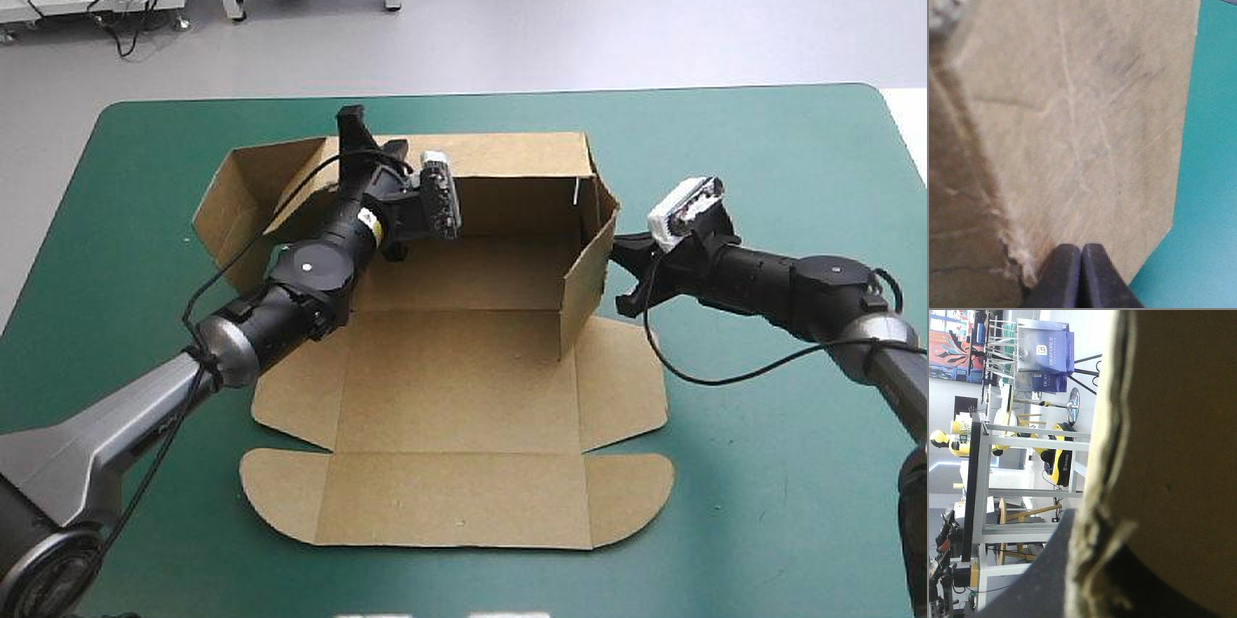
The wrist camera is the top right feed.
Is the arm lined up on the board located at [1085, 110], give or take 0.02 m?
no
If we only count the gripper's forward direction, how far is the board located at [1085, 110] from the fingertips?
13 mm forward.
